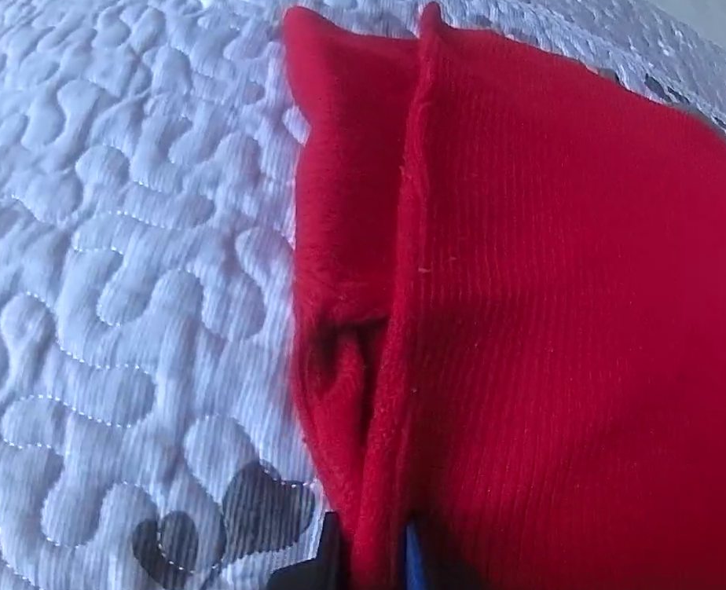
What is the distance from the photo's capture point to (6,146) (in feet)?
0.503

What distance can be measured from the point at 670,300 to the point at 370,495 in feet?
0.451

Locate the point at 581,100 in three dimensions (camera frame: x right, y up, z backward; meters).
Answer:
(0.107, 0.104, -0.214)

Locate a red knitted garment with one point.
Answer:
(609, 338)

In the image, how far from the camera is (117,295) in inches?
5.38

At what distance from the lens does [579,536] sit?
0.388ft

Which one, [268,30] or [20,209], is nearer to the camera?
[20,209]

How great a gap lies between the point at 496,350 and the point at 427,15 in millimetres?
193

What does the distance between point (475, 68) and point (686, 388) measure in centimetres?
16.2

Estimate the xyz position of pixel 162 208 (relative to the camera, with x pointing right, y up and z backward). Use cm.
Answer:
(-6.7, 3.2, -15.4)

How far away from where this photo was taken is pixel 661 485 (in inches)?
5.06

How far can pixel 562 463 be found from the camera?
126 millimetres

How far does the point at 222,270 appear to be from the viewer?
0.485ft

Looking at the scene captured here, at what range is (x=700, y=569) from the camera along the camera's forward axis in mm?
120

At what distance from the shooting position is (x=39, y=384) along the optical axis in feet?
0.386

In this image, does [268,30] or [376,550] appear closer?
[376,550]

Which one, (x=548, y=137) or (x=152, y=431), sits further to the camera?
(x=548, y=137)

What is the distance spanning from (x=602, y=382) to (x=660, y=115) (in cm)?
19.5

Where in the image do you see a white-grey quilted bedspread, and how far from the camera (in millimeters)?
(20, 262), 134 millimeters
